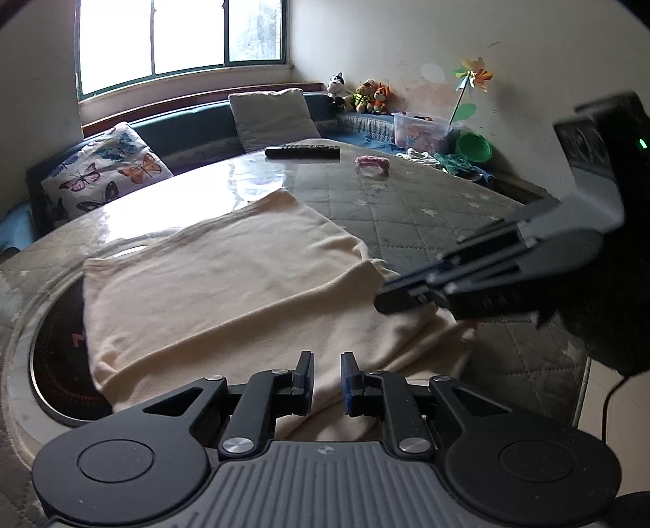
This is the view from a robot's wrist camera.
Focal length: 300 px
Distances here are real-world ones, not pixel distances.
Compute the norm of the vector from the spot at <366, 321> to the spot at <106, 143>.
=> About 1674 mm apart.
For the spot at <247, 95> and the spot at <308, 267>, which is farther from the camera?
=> The spot at <247, 95> lies farther out.
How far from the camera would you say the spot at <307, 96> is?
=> Depth: 1988 mm.
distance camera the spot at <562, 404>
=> The spot at <562, 404> sits about 165 mm away.
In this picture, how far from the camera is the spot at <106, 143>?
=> Looks like 1126 mm.
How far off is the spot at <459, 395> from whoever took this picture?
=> Depth: 85 mm.
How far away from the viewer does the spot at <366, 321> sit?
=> About 222 mm.
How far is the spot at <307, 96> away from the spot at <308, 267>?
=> About 2227 mm apart.
